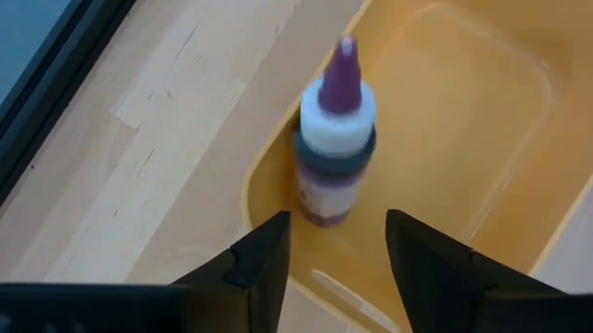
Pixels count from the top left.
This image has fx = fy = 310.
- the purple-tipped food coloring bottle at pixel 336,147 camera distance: 11 cm.
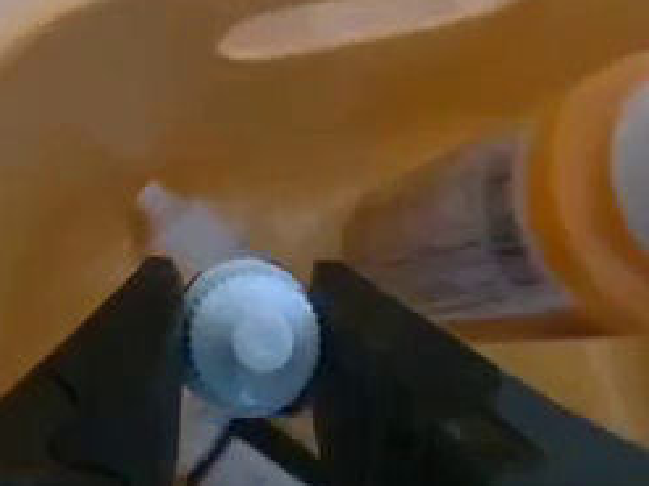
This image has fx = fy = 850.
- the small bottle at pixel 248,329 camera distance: 9 cm.
